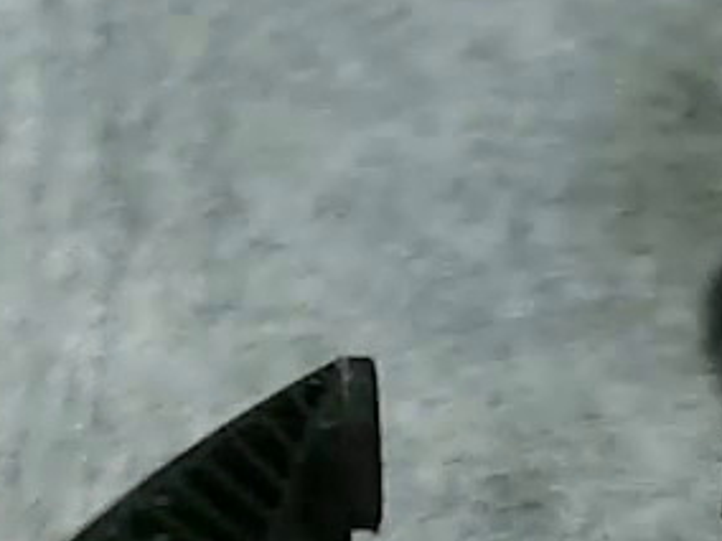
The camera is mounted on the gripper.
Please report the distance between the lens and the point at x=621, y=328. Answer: About 176 millimetres
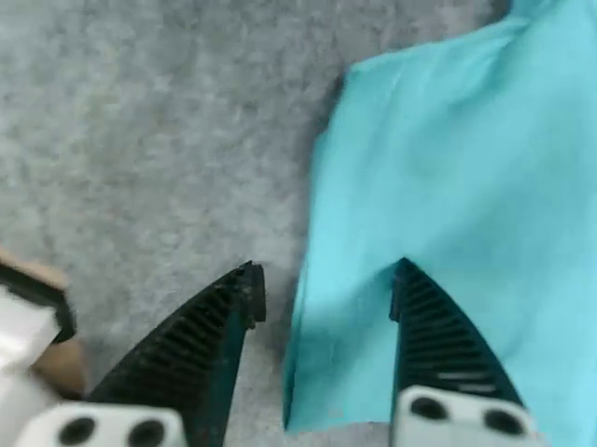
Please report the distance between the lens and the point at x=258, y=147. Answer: About 108 millimetres
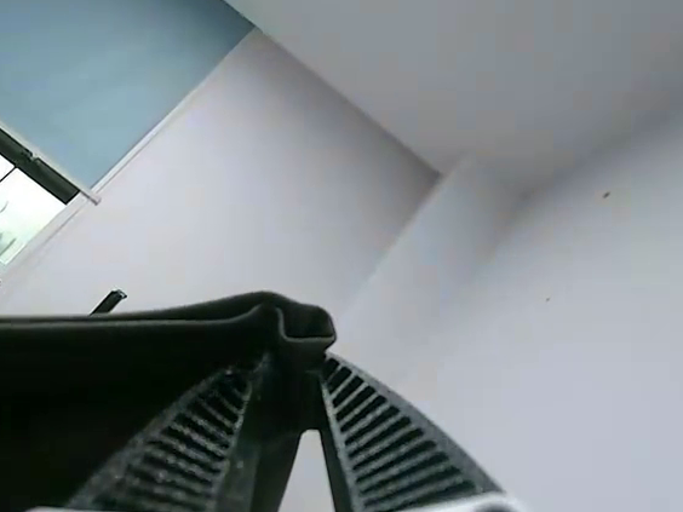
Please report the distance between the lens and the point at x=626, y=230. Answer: About 1210 millimetres
